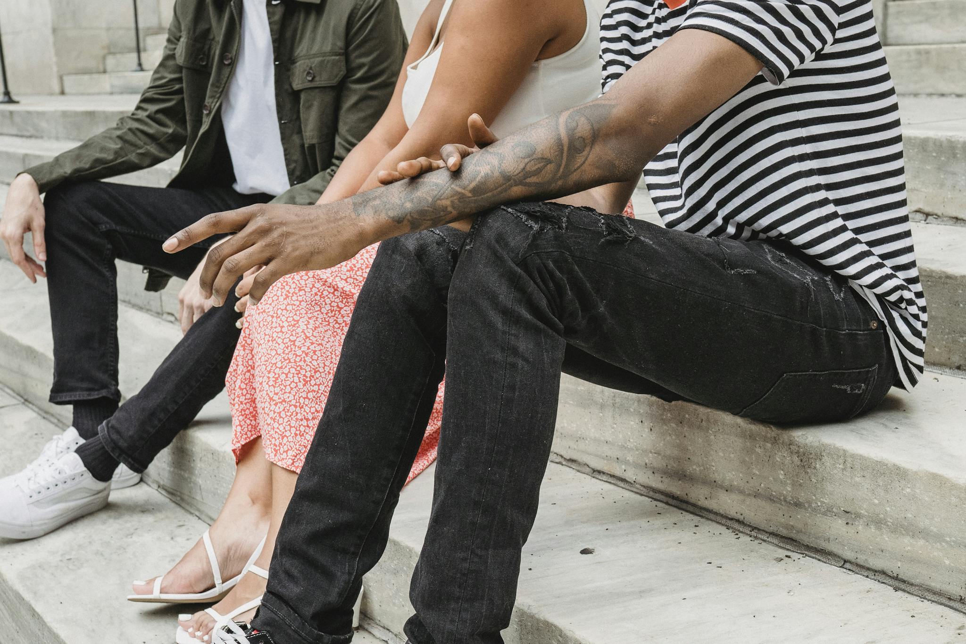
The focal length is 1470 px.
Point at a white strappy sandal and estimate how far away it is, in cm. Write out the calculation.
Location: (207, 594)
Opposite edges: (129, 600), (264, 547)
Size in the image = √((264 - 129)² + (600 - 547)²) = 145 px
Physical size ≈ 20.0 cm
Distance from the camera = focal length × physical size / size in the image = 1470 × 20.0 / 145 = 202.8 cm
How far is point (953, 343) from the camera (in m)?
1.941
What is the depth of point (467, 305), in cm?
153.1
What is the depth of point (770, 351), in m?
1.629
